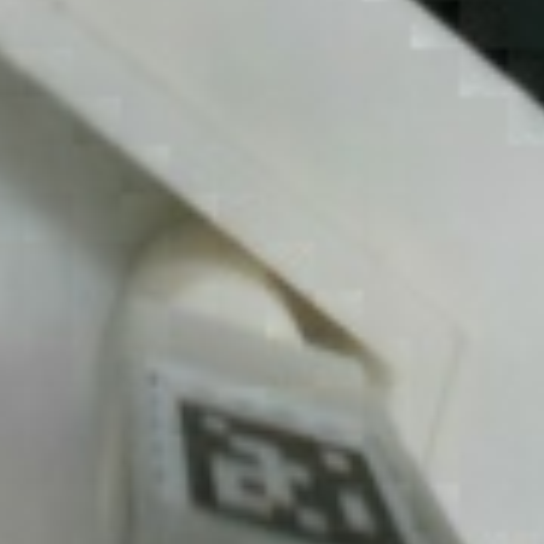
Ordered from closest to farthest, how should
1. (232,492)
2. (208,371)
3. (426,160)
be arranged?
(232,492) < (208,371) < (426,160)

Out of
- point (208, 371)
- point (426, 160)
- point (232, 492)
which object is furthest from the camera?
point (426, 160)

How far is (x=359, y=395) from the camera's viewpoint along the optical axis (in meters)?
0.124

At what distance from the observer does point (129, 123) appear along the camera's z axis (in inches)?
5.05

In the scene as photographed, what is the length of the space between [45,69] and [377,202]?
4.7 centimetres

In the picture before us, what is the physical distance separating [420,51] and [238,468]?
0.054 m

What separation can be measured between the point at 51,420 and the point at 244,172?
0.047 m

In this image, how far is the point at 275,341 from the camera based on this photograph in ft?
0.440

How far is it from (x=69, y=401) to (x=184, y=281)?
31mm

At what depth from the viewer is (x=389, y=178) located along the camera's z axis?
0.444 feet

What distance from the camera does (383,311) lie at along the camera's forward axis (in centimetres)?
13.8

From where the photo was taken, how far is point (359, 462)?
0.344 feet

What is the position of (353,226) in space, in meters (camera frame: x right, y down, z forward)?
(0.011, -0.004, 0.135)

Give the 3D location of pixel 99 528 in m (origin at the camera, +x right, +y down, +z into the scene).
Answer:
(-0.029, 0.024, 0.161)

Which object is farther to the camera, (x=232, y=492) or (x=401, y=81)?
(x=401, y=81)

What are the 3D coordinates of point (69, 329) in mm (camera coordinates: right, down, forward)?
(-33, 5, 156)

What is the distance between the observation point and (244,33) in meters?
0.130

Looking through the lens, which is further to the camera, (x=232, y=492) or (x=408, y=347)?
(x=408, y=347)

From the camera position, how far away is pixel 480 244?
0.455ft

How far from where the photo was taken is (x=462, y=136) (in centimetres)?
13.6

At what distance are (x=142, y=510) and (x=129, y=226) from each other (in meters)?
0.077

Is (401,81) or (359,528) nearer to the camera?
(359,528)
